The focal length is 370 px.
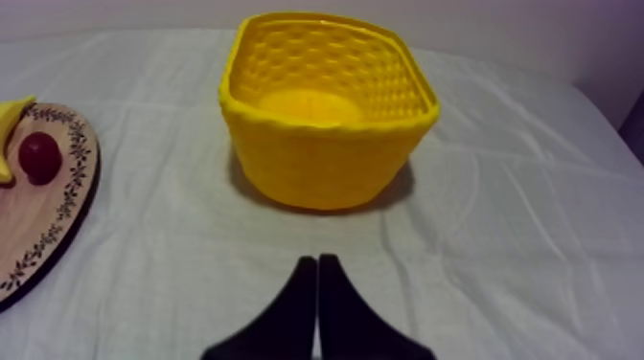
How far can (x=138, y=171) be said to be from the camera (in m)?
0.337

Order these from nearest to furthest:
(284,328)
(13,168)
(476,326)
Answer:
1. (284,328)
2. (476,326)
3. (13,168)

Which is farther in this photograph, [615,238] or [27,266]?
[615,238]

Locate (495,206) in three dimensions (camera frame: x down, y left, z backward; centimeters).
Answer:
(2.7, -17.8, -38.0)

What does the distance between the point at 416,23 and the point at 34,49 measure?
693 mm

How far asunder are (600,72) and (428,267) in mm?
695

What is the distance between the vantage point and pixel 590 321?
0.951 ft

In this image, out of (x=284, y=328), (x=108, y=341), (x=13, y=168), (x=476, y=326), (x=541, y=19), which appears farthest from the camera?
(x=541, y=19)

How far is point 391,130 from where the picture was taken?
0.267m

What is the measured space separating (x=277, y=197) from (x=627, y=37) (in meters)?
0.811

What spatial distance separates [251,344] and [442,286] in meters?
0.267

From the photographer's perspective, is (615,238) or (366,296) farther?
(615,238)

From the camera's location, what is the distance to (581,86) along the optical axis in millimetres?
681

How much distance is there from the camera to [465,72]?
1.946 ft

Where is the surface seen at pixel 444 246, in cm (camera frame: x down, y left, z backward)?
(6.1, -10.3, -33.3)

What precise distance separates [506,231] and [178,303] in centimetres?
31.7

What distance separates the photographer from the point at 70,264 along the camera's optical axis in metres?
0.253

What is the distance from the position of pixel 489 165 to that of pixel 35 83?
64.9 cm

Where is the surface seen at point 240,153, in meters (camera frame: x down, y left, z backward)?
(-0.023, 0.077, -0.302)

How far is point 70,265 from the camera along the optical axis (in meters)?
0.252

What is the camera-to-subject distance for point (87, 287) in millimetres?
244

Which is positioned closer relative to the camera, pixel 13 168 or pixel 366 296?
pixel 366 296

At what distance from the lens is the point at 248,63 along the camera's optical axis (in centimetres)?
39.4
